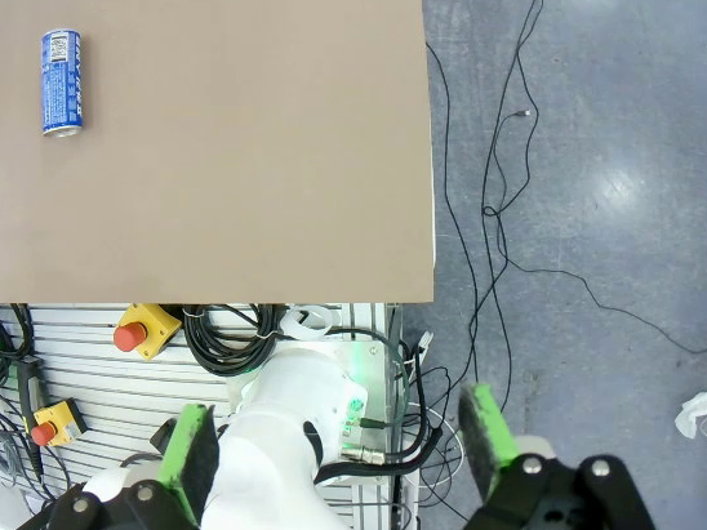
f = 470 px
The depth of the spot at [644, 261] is 1255 mm.
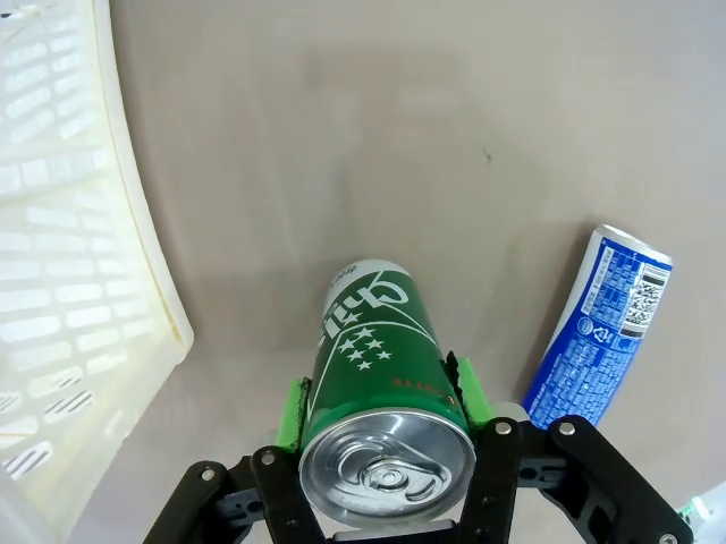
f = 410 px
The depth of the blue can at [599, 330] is 191 mm.
